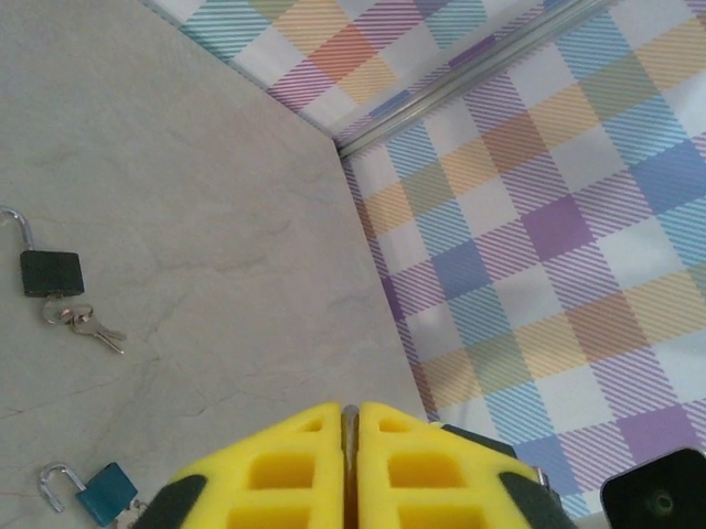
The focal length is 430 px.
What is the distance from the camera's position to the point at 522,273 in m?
0.741

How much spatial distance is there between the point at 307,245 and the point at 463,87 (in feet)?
1.562

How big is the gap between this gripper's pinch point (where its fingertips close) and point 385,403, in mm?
533

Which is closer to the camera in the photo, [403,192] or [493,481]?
[493,481]

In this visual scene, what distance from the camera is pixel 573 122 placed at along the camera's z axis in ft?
2.397

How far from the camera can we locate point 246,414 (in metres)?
0.376

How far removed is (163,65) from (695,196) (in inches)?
29.48

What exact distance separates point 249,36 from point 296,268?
1.125 feet

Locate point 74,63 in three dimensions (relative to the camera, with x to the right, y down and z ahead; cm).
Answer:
(-23.8, -17.8, 37.5)

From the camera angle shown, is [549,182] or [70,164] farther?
[549,182]

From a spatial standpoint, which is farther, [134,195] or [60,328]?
[134,195]

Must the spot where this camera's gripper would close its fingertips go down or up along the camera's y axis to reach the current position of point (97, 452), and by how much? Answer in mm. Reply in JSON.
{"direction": "down", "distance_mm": 79}

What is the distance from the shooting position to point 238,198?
502 millimetres

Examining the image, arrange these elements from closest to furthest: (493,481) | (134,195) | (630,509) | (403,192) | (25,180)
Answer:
(493,481) < (630,509) < (25,180) < (134,195) < (403,192)

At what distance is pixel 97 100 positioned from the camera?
0.379 meters

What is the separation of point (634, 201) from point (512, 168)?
199mm

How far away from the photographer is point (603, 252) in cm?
68.4

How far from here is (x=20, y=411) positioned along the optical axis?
0.237 m

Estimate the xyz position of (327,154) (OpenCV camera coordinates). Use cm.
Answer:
(-3.6, -20.5, 80.0)

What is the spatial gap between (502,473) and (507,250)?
744 millimetres

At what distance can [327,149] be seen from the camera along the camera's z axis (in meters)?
0.813

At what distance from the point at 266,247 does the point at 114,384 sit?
0.826ft

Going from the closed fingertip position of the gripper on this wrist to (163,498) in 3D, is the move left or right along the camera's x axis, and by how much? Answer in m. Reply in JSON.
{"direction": "left", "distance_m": 0.026}

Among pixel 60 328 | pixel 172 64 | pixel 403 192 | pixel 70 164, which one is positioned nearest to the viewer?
pixel 60 328

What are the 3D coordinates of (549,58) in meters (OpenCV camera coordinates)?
(0.361, -0.368, 0.762)

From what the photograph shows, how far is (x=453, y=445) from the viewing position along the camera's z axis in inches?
2.81

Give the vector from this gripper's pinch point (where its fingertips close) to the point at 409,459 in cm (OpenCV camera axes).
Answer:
(1.0, -0.4, -2.2)
